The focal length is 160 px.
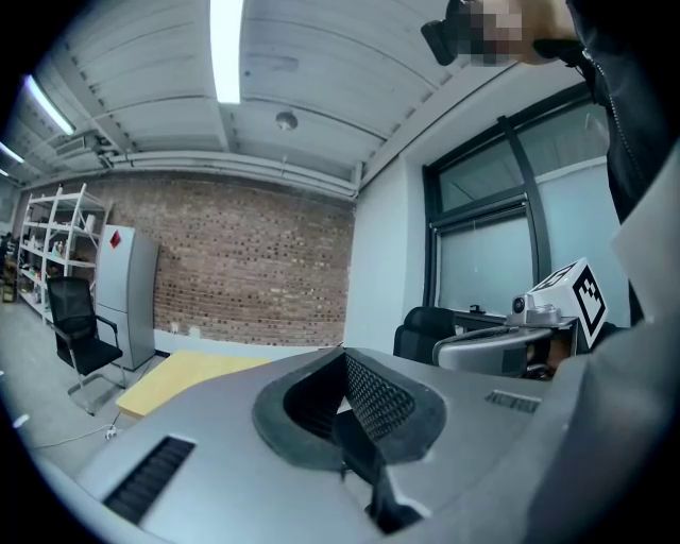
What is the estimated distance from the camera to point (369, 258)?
6.144ft

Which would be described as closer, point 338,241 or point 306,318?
point 306,318

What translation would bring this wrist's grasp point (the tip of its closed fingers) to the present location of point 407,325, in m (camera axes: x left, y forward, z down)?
(-0.405, 0.850, 0.304)

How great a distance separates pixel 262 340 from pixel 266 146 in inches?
99.27

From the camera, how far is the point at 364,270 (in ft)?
6.33

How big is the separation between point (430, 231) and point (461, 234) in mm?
285

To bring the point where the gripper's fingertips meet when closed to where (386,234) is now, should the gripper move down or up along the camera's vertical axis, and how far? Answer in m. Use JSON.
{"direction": "up", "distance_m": 0.422}

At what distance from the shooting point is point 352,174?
2.10 m

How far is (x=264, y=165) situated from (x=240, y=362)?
1956 mm

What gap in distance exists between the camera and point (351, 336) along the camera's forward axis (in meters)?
2.05

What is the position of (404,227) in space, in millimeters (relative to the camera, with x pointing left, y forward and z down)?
(-543, 1350, -375)

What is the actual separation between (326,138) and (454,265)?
6.274ft

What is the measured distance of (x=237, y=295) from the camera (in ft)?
5.77

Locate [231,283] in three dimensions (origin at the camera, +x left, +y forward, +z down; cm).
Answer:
(137.2, 173.2, 16.1)

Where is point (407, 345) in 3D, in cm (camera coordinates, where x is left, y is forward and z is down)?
(-41.4, 93.7, 48.9)

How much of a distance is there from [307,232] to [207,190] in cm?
149.4

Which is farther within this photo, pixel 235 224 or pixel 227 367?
pixel 235 224

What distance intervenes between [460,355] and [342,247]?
2.25 m

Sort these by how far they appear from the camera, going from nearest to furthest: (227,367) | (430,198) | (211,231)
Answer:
1. (227,367)
2. (430,198)
3. (211,231)

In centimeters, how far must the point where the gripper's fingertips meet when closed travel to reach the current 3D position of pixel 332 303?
215.4

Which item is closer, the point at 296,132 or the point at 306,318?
the point at 296,132

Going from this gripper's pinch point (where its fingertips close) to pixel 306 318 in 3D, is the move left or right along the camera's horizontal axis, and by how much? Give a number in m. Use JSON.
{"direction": "left", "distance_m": 0.498}

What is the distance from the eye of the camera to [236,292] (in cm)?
175.4

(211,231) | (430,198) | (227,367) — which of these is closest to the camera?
(227,367)

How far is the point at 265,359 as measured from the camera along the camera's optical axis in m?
0.84

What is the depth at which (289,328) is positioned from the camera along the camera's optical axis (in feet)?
6.50

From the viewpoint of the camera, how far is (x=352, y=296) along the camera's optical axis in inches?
85.60
